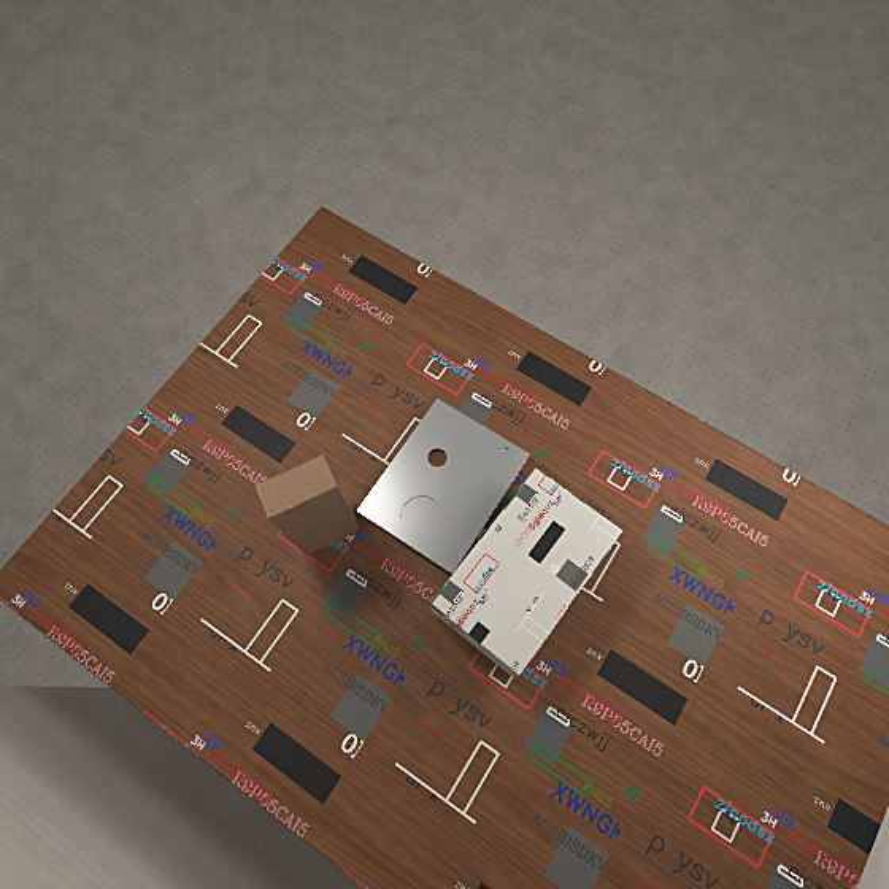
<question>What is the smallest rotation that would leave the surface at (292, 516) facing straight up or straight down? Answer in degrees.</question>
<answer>Roughly 89°</answer>
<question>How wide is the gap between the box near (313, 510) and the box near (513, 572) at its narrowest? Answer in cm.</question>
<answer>Roughly 12.1 cm</answer>
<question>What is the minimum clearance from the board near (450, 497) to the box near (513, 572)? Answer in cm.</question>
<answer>Roughly 0.6 cm</answer>
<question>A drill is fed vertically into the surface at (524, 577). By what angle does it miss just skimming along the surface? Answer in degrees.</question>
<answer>Roughly 90°</answer>
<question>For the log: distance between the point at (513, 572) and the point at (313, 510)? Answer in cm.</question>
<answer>Roughly 20.9 cm</answer>
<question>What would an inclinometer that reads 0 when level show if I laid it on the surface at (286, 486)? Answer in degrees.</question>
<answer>Roughly 0°</answer>
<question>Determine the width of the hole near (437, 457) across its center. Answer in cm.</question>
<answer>Roughly 2.3 cm</answer>
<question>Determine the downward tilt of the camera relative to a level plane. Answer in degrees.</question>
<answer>Roughly 70°</answer>
